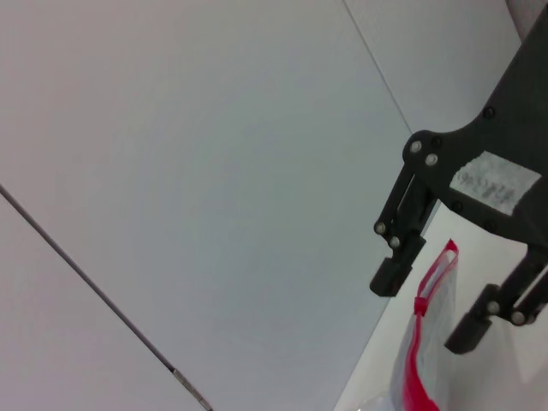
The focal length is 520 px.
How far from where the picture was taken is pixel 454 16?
0.69 metres

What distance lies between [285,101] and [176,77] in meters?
0.12

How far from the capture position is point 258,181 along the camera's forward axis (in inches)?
17.87

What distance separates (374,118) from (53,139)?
1.141ft

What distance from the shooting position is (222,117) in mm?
432

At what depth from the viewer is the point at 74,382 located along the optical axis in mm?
338

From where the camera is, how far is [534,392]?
0.38 meters

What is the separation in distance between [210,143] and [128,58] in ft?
0.29

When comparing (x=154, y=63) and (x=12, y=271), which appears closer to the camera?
(x=12, y=271)

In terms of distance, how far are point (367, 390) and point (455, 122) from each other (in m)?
0.38

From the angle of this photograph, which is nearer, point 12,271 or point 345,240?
point 12,271

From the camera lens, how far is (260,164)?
18.00 inches

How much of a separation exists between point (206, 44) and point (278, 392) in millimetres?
299

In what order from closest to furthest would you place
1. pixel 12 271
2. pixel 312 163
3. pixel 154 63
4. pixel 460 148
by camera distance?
pixel 460 148, pixel 12 271, pixel 154 63, pixel 312 163

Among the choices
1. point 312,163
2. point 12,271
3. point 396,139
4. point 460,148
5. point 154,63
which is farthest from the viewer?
point 396,139

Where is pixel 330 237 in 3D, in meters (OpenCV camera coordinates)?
(0.062, 0.029, 0.512)

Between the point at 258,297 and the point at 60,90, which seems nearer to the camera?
the point at 60,90

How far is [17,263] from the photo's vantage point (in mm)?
321

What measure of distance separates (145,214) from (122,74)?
0.333ft

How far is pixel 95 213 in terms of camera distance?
1.165ft

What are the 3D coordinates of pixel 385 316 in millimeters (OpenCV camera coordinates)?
(119, 111, 533)

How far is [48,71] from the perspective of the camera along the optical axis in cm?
33.9

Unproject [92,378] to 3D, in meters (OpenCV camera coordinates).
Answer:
(-0.115, 0.113, 0.346)
